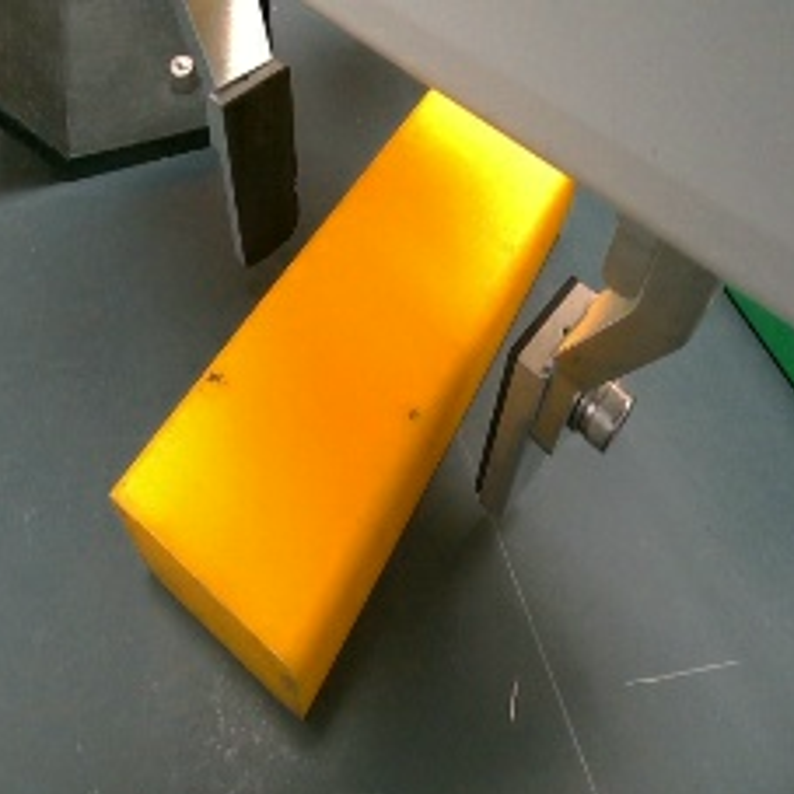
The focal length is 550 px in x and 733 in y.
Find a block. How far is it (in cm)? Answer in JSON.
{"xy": [274, 498], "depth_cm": 11.1}
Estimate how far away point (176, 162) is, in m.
0.20
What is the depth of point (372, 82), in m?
0.23
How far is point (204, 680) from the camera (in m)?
0.13
